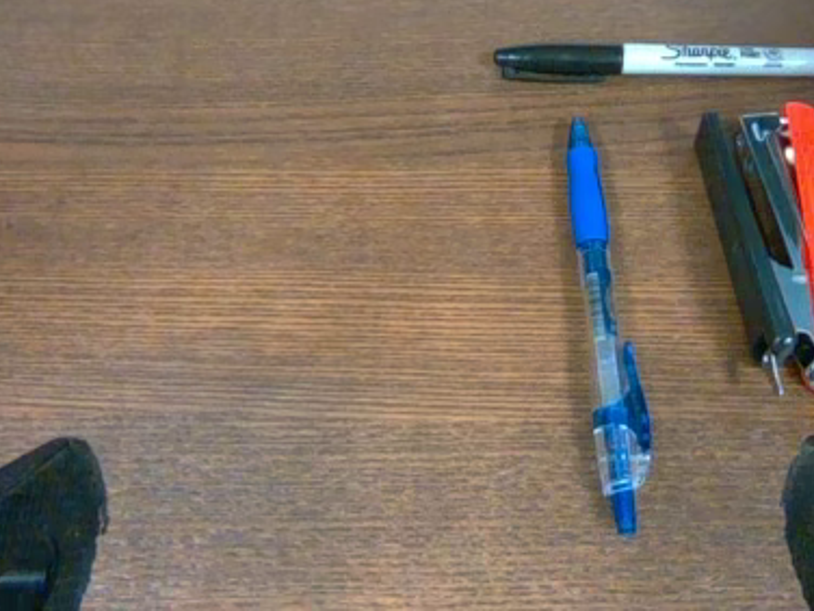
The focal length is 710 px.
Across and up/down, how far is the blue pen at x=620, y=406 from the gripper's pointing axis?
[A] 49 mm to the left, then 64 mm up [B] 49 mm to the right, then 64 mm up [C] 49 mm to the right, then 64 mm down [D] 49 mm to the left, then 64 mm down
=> [C] 49 mm to the right, then 64 mm down
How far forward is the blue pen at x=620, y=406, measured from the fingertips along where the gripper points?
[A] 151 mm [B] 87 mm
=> [B] 87 mm
